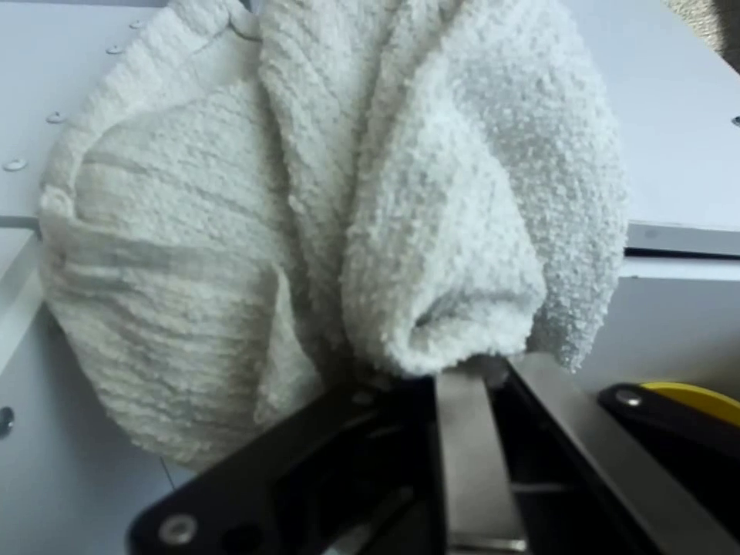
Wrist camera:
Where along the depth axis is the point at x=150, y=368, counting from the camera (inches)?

5.2 inches

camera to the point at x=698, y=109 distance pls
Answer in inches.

8.2 inches

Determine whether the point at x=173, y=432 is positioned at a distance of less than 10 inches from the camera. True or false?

true

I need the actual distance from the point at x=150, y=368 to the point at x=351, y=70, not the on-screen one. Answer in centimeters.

8.4 centimeters

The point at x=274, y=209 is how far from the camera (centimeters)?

13.3 centimeters

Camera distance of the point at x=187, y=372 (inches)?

5.1 inches

